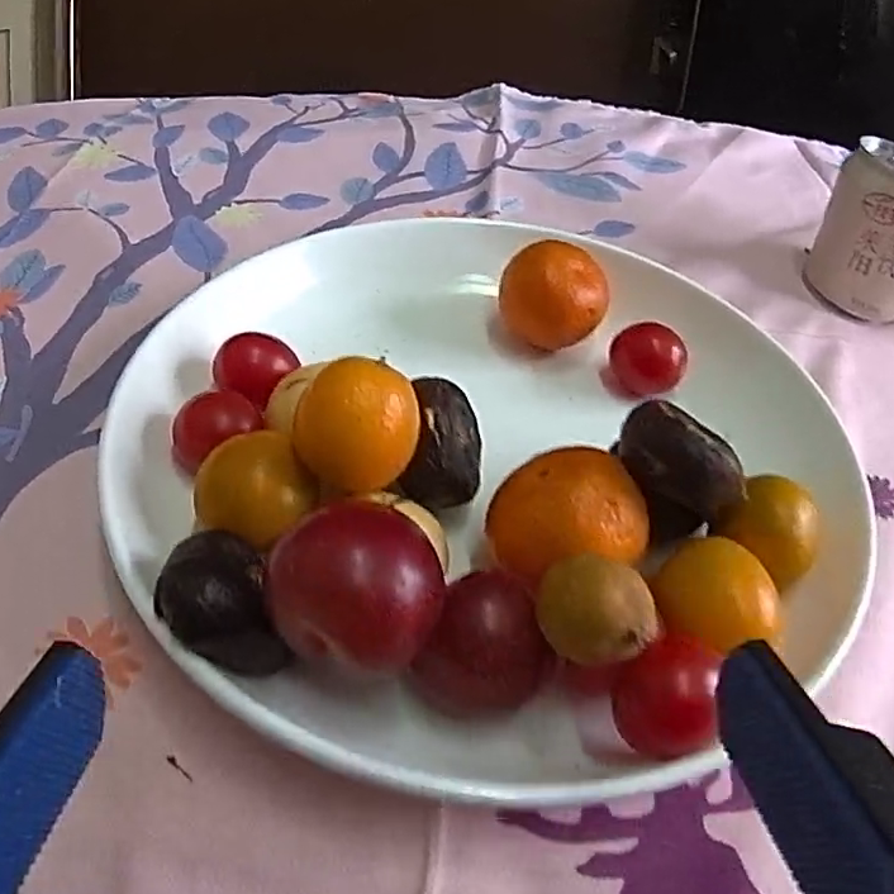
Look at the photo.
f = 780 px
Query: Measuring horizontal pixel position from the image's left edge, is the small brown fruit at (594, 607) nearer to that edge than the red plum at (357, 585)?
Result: No
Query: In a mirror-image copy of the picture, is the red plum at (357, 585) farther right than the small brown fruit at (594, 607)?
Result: Yes
